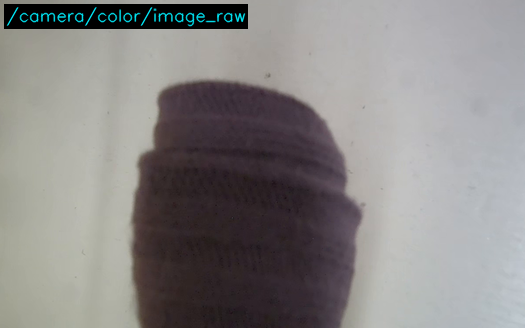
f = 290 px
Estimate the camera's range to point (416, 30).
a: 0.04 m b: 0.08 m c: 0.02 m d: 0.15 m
d
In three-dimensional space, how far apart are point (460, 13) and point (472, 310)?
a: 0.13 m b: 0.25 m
a
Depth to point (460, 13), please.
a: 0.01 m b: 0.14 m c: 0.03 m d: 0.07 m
b
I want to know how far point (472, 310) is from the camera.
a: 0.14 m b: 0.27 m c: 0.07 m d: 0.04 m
a
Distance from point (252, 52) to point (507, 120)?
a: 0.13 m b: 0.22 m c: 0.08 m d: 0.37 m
a
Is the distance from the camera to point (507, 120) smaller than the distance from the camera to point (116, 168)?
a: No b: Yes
b
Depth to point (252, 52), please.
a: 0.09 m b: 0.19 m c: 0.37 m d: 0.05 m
b
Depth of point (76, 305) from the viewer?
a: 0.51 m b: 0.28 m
b
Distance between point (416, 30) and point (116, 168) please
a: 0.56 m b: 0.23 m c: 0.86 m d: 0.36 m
b
